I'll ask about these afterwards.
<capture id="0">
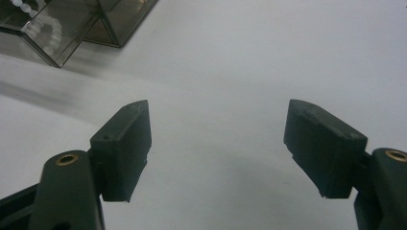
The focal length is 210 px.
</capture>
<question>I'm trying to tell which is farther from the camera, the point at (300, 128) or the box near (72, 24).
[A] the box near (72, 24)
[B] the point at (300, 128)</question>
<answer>[A] the box near (72, 24)</answer>
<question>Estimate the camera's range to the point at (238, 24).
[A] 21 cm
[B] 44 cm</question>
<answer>[A] 21 cm</answer>
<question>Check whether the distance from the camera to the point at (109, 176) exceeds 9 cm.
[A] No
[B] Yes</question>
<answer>[A] No</answer>
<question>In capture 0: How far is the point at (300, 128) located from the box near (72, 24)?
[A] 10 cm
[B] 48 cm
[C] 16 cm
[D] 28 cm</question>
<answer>[C] 16 cm</answer>
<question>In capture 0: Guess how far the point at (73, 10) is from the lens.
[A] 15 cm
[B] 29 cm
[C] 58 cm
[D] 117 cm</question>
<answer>[A] 15 cm</answer>
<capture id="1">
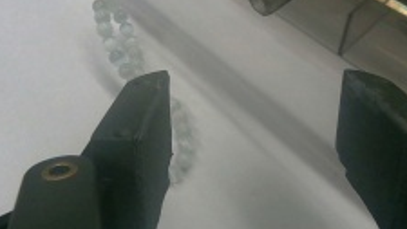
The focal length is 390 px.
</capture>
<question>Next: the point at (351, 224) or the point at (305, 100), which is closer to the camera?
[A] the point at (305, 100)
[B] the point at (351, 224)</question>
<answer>[B] the point at (351, 224)</answer>
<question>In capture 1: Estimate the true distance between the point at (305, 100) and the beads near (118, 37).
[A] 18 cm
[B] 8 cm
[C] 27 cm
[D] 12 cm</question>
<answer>[B] 8 cm</answer>
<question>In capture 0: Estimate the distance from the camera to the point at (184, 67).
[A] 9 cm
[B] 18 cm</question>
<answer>[B] 18 cm</answer>
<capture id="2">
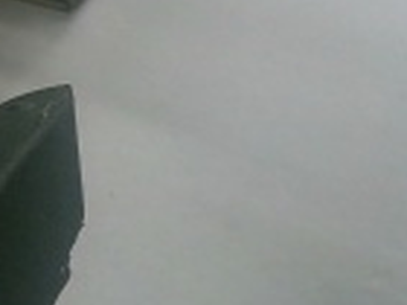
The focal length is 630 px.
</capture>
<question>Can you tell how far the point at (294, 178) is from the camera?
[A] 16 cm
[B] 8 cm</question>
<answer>[A] 16 cm</answer>
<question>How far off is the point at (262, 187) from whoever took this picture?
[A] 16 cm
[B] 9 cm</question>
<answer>[A] 16 cm</answer>
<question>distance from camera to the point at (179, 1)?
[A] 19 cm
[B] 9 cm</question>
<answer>[A] 19 cm</answer>
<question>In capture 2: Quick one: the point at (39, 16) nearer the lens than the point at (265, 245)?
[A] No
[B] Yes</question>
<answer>[A] No</answer>
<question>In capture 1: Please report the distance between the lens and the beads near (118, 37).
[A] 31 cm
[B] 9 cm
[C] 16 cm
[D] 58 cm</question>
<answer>[C] 16 cm</answer>
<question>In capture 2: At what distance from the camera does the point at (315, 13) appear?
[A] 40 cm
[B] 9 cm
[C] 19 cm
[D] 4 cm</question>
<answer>[C] 19 cm</answer>
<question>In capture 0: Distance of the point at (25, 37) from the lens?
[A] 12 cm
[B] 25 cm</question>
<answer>[A] 12 cm</answer>
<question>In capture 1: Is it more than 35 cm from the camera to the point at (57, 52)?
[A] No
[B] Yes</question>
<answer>[A] No</answer>
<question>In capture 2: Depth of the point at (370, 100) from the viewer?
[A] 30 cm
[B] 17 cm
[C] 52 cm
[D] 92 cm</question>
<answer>[B] 17 cm</answer>
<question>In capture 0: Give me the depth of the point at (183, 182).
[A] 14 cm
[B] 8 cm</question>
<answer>[A] 14 cm</answer>
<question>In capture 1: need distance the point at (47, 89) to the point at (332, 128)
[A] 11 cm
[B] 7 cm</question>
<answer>[A] 11 cm</answer>
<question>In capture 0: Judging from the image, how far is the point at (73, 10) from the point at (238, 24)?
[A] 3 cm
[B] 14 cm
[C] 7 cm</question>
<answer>[B] 14 cm</answer>
